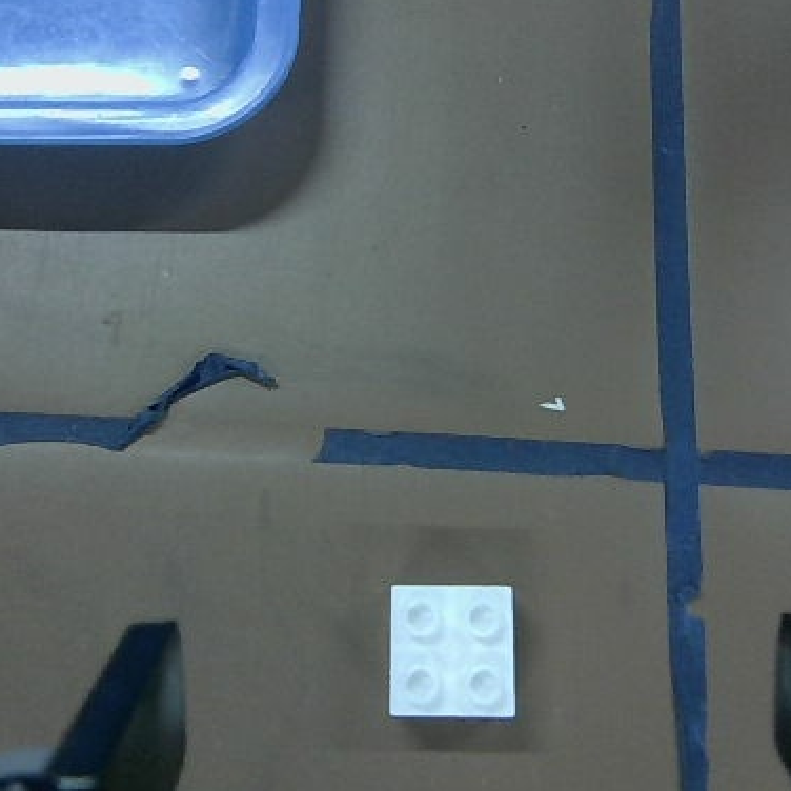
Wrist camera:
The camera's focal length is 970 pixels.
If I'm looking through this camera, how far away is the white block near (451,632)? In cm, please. 24.8 centimetres
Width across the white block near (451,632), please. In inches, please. 1.2 inches
